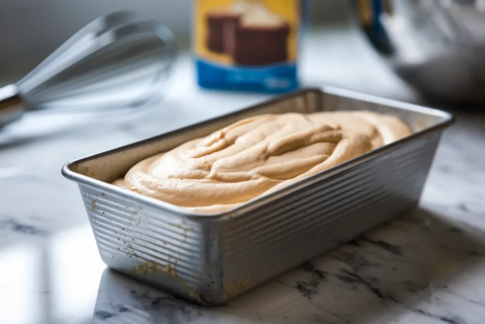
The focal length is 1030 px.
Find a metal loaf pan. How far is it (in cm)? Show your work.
Location: (257, 221)
Opposite edges: (97, 242), (431, 160)
Span in pixels = √((431 − 97)² + (242 − 160)²) = 344 px
Physical span ≈ 21.5 cm
Depth = focal length × physical span / span in pixels = 1030 × 21.5 / 344 = 64.4 cm
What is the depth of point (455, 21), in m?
0.872
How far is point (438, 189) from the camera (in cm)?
81.0
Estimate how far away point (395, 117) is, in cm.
79.0
